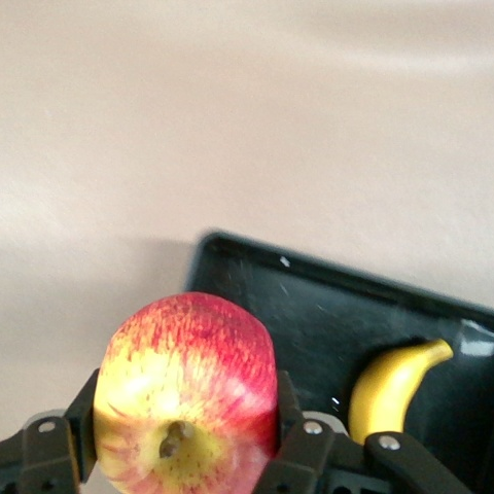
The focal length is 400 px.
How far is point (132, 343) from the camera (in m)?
0.13
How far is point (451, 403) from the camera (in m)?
0.36
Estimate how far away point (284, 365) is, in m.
0.36
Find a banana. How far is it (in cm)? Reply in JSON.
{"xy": [384, 390], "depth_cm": 32.7}
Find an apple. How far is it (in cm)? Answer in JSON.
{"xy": [185, 400], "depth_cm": 11.8}
